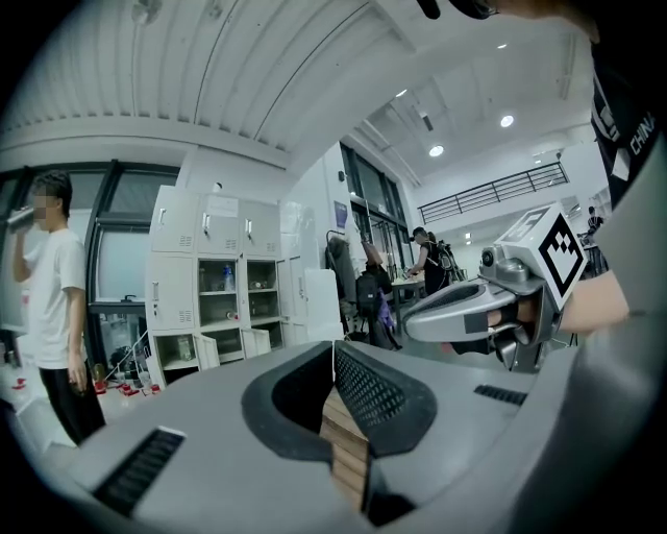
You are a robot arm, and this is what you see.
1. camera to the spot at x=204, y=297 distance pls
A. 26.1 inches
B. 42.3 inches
B
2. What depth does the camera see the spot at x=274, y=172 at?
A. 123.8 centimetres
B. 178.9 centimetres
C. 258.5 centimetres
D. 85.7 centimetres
B
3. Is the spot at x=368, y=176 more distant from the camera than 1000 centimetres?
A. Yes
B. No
B
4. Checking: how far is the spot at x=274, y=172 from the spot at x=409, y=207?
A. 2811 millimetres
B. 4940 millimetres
B
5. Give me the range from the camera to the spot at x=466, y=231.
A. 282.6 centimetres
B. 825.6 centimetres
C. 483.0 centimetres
C
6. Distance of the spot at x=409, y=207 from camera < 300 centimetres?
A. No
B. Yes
A
